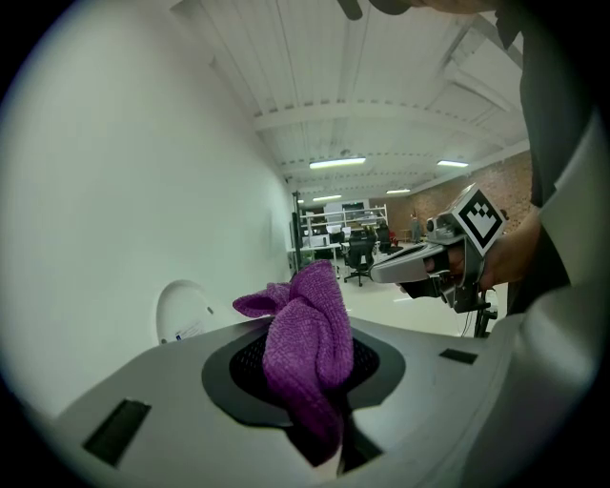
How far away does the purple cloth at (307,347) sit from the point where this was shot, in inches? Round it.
2 inches
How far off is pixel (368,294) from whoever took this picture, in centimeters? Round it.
225 centimeters
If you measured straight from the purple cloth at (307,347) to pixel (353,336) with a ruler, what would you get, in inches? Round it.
1 inch
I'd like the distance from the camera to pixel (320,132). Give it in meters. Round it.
2.33 meters
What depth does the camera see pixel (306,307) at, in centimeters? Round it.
7 centimeters
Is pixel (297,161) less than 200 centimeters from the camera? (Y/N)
N
